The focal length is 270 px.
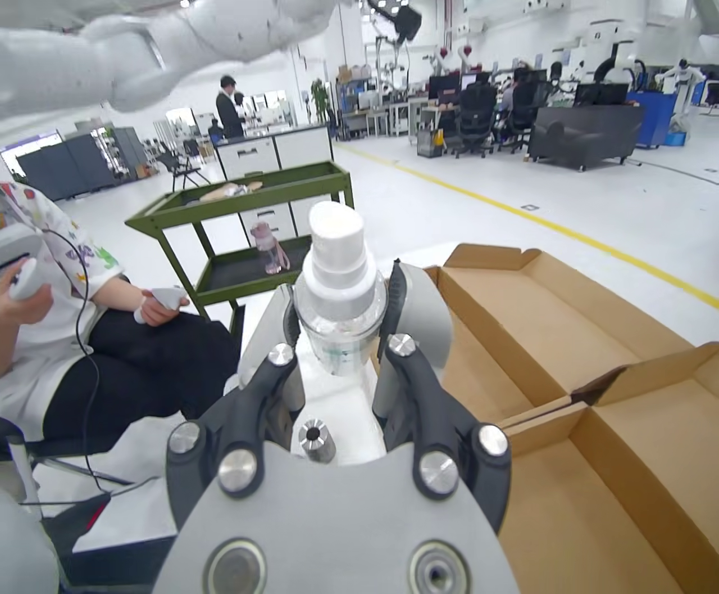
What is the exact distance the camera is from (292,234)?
6.771ft

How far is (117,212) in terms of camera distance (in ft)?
12.366

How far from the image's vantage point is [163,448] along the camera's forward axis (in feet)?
3.216

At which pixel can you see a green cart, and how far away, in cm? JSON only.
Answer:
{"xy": [247, 203], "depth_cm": 84.0}

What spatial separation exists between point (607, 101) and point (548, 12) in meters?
2.752

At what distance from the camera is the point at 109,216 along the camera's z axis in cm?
367.7

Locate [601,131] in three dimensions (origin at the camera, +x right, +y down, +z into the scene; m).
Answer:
(2.553, -1.543, 2.455)

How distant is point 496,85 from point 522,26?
2166 mm

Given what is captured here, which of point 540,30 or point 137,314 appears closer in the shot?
point 137,314

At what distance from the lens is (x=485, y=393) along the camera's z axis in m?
0.376

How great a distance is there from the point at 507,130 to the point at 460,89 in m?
0.905

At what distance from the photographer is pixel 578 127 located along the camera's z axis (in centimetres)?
257.6

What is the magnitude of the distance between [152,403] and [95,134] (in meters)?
6.175

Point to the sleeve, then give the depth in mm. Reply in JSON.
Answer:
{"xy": [316, 441], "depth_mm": 323}

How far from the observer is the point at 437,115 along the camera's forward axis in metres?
3.804

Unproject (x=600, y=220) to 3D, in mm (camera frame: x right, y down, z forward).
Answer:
(1837, -471, 1824)

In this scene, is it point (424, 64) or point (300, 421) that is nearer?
point (300, 421)

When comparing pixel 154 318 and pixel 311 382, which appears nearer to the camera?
pixel 311 382

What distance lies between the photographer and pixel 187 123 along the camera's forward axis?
487.6 centimetres
